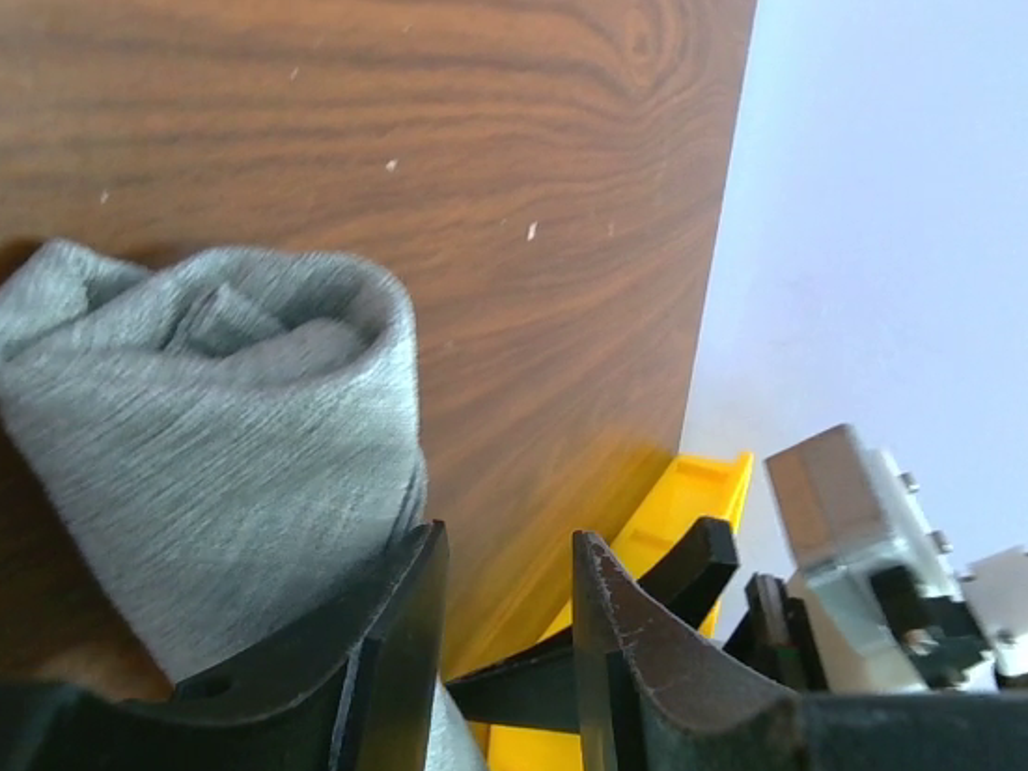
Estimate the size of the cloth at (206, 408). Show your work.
Real size ≈ 6.0 cm
Edges: (54, 501), (404, 289)
Size in the image = √((404 − 54)² + (501 − 289)²) = 409 px
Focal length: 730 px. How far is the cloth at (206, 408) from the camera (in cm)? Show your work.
Depth = focal length × real size ÷ size in the image = 730 × 6.0 ÷ 409 = 10.7 cm
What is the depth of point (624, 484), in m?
0.469
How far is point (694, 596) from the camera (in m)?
0.226
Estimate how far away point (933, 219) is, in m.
0.546
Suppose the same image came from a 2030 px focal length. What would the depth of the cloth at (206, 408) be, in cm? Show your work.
Depth = focal length × real size ÷ size in the image = 2030 × 6.0 ÷ 409 = 29.8 cm
